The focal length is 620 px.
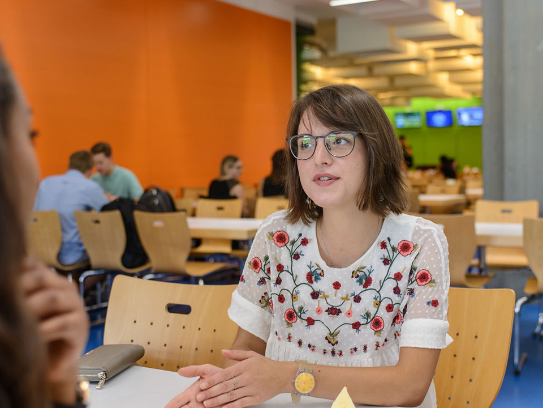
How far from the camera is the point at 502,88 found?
213 inches

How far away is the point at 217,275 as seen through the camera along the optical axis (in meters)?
4.93

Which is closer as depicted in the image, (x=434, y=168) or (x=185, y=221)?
(x=185, y=221)

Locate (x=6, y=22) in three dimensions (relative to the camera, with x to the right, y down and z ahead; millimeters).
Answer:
(-2756, -1885, 6422)

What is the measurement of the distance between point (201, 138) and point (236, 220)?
4724mm

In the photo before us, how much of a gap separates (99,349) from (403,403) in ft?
2.32

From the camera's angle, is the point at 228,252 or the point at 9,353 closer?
the point at 9,353

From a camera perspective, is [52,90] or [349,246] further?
[52,90]

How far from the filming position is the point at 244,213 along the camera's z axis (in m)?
6.15

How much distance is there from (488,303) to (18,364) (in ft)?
4.87

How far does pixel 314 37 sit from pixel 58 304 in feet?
39.8

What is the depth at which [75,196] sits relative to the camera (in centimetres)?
476

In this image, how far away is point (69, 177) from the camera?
4.86 meters

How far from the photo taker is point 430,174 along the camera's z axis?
15.4 meters

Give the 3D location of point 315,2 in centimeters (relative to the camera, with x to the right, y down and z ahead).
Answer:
(78, -354, 1098)

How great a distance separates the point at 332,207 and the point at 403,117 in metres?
22.1

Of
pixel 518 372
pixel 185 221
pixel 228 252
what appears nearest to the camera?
pixel 518 372

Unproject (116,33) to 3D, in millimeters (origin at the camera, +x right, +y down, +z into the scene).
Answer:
(-1976, -2162, 7881)

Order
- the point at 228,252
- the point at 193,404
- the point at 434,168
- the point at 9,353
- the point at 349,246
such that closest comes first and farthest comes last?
1. the point at 9,353
2. the point at 193,404
3. the point at 349,246
4. the point at 228,252
5. the point at 434,168

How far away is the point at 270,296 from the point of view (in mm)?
1639

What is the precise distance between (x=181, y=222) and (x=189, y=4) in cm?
579

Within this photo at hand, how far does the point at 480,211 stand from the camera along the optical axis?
480cm

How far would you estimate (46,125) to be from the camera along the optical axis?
22.6 feet
